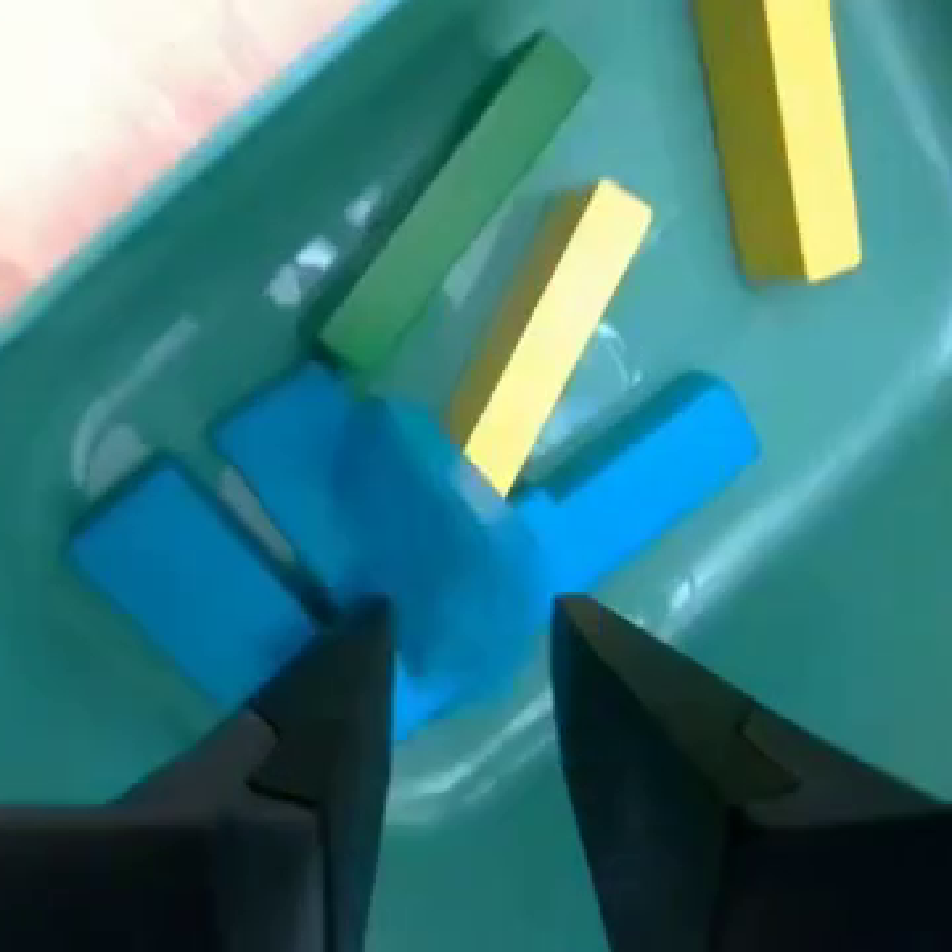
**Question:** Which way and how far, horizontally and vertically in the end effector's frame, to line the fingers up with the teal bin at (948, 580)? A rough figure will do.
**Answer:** Right: 12 cm, then down: 4 cm.

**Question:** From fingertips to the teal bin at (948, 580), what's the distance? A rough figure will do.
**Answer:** Roughly 15 cm.

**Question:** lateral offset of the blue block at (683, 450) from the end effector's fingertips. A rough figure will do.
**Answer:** Right: 6 cm.

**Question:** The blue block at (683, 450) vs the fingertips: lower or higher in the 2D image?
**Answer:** Higher.

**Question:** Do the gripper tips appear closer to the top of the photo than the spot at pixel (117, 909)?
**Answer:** Yes.

